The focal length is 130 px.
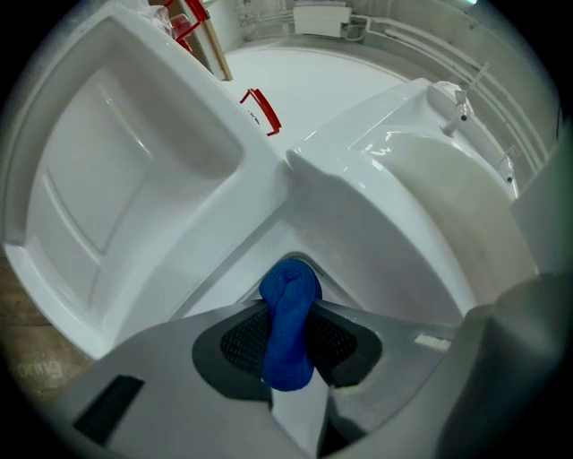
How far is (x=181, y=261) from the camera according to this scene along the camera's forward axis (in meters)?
0.069

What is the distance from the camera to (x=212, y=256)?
7.5 centimetres

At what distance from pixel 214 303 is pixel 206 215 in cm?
6.5

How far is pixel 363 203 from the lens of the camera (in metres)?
0.060

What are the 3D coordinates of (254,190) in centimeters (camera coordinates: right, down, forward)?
(-1.8, -2.3, 7.5)

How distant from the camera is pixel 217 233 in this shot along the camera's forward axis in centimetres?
7.3

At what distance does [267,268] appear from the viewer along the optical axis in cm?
9.1

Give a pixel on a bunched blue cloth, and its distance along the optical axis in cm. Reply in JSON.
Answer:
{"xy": [291, 290], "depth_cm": 9.6}

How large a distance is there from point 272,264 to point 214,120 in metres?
0.099

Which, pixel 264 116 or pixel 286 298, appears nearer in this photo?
pixel 286 298

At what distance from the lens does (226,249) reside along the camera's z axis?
0.252ft

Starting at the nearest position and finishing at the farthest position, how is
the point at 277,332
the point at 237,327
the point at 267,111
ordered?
the point at 237,327, the point at 277,332, the point at 267,111

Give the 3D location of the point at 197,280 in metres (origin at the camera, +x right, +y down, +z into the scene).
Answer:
(-0.057, 0.032, 0.075)

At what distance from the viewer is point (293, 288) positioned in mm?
96

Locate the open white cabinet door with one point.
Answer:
(117,171)

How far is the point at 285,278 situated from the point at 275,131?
296mm

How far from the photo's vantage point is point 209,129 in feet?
0.217

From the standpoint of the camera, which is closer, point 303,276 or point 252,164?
point 252,164

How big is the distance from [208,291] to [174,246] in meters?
0.040
